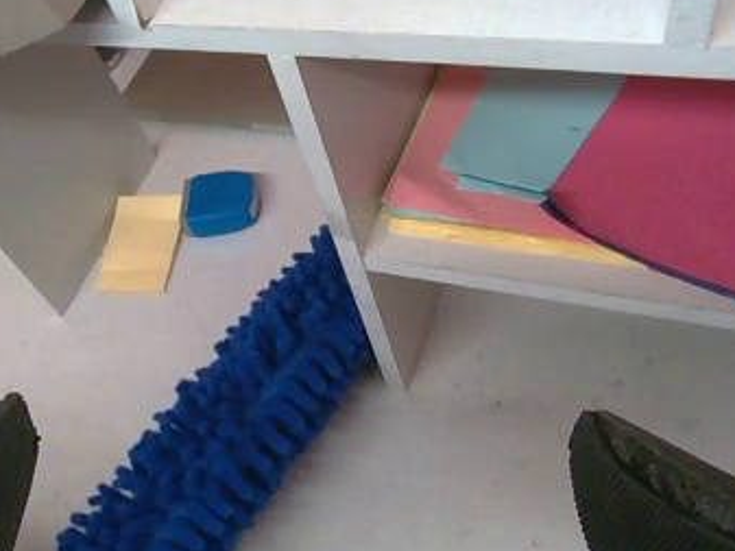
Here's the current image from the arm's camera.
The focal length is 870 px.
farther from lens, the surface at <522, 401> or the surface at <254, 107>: The surface at <254, 107>
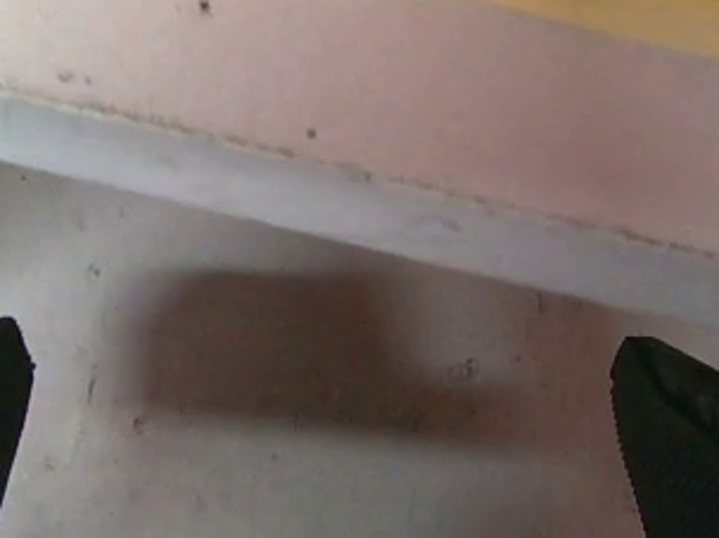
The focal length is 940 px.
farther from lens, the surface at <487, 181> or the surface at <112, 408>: The surface at <112, 408>
